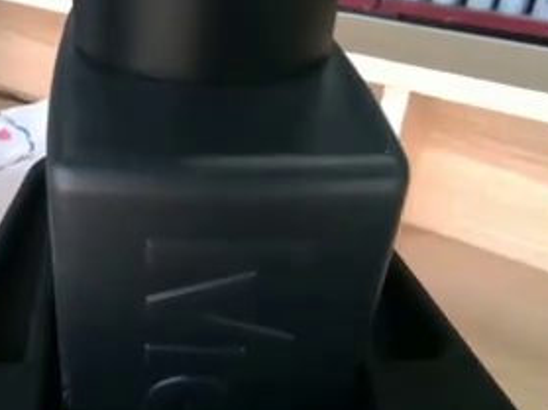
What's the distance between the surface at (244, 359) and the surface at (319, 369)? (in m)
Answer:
~0.009 m
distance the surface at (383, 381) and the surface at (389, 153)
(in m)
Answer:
~0.030 m
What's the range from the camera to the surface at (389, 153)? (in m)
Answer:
~0.067 m
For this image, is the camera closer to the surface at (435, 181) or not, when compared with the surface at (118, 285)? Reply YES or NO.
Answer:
NO
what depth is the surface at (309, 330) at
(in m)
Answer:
~0.075 m
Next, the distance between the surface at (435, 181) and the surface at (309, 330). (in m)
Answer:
~0.535 m
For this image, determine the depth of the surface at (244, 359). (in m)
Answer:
~0.075 m
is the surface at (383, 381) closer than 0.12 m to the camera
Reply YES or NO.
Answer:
YES
